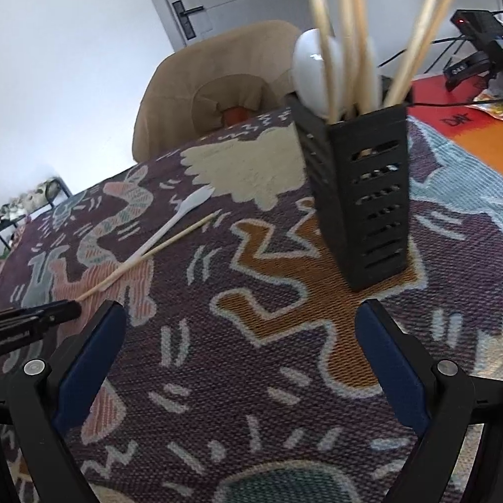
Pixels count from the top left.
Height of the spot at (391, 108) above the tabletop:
11.9 cm
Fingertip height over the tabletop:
7.4 cm
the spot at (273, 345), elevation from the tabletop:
0.0 cm
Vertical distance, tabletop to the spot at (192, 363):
0.0 cm
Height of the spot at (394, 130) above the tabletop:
10.7 cm
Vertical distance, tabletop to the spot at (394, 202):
6.5 cm
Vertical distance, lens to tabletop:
17.7 cm
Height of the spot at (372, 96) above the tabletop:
12.7 cm
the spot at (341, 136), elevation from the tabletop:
11.3 cm
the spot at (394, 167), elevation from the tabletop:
8.6 cm
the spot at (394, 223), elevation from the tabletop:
4.7 cm
